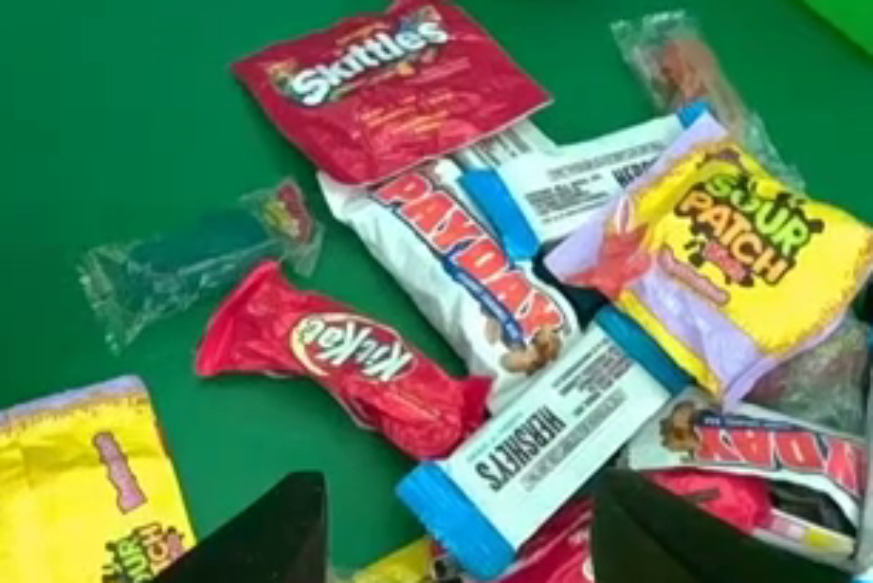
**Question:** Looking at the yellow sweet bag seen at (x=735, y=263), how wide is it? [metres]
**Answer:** 0.072 metres

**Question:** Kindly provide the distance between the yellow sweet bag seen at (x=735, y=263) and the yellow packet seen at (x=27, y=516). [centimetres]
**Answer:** 21.1 centimetres

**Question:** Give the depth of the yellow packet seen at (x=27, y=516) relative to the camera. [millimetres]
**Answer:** 242 millimetres

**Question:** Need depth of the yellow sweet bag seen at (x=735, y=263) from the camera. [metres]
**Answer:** 0.267 metres

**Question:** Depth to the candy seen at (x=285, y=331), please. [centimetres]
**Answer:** 26.0 centimetres

